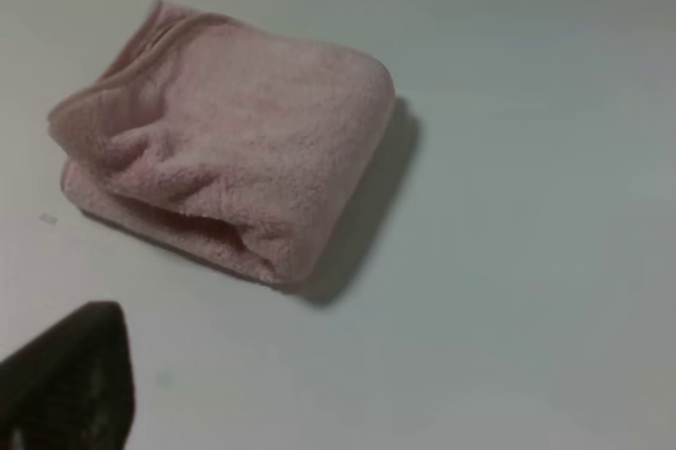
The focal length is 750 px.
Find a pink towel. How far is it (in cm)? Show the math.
Position in the image: (227, 156)
Opposite edges: (95, 82), (356, 186)
Size in the image = sqrt((356 - 95)^2 + (186 - 82)^2) = 281 px
Real size: about 16.0 cm
Depth = focal length * real size / size in the image = 750 * 16.0 / 281 = 42.7 cm
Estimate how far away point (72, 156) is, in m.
0.417
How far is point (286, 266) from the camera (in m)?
0.417
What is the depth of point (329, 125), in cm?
44.3
